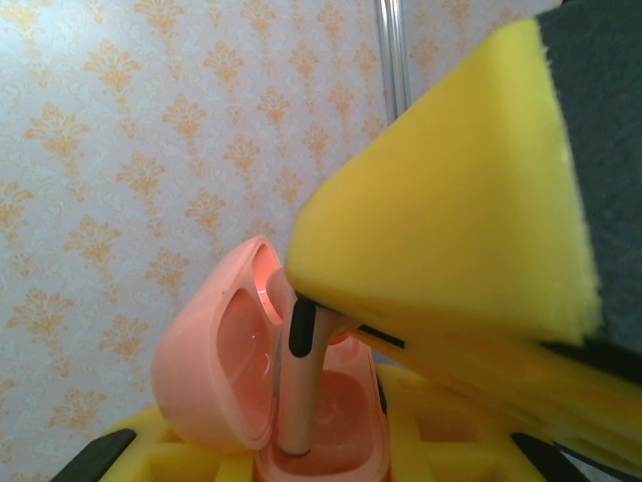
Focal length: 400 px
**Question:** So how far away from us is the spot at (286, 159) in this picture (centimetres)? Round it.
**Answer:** Around 61 centimetres

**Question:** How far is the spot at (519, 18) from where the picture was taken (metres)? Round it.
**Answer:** Around 0.58 metres

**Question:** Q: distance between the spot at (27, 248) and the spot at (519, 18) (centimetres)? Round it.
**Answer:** Around 71 centimetres

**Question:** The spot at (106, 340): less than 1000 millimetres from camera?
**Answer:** Yep

